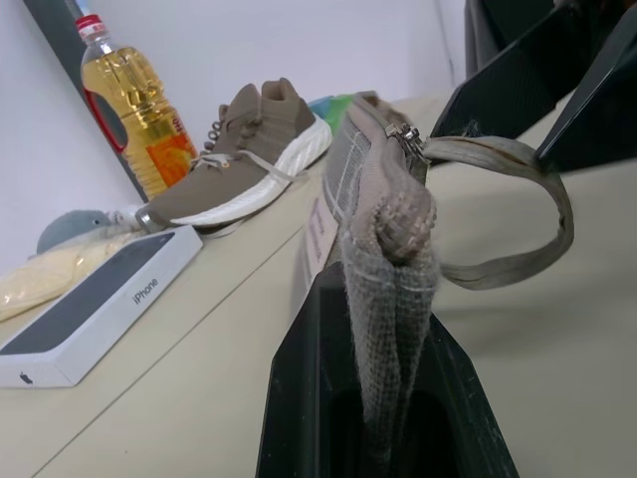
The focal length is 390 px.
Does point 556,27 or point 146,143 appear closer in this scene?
point 556,27

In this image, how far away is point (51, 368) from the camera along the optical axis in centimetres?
25.8

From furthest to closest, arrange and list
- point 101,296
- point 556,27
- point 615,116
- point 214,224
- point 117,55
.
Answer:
point 117,55 → point 214,224 → point 101,296 → point 556,27 → point 615,116

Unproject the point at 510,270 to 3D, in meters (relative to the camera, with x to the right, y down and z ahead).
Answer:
(0.065, 0.010, 0.131)

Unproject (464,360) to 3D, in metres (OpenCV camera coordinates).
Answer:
(0.025, 0.020, 0.065)

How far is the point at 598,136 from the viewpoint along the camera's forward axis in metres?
0.087

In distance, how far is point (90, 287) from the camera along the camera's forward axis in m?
0.339

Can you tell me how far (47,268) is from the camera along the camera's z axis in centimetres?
42.3

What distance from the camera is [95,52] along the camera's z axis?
49.5 cm

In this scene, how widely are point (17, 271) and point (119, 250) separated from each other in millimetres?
136

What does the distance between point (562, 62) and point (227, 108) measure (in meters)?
0.393

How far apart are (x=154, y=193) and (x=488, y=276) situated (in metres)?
0.514

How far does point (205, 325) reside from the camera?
26.5 cm

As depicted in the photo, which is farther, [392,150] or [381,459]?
[392,150]

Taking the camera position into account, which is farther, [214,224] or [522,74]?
[214,224]

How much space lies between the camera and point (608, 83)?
81 mm

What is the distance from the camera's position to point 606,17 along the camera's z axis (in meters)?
0.128

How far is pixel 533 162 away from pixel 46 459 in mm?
262

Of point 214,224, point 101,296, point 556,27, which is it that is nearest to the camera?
point 556,27

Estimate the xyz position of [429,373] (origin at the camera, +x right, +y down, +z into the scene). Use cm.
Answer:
(1.8, 2.1, 6.1)

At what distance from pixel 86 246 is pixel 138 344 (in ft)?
0.722

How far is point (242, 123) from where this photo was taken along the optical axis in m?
0.440
